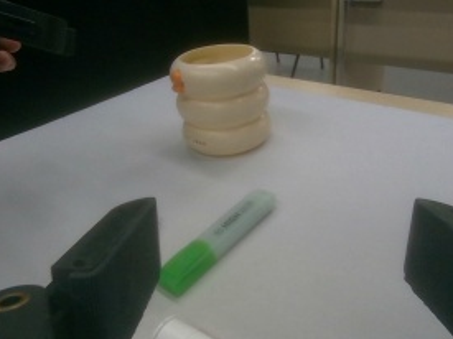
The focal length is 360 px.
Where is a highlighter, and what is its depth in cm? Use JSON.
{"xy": [198, 255], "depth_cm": 25.1}
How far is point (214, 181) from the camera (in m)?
0.353
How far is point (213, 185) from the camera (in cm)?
35.0
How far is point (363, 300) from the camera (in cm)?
22.6
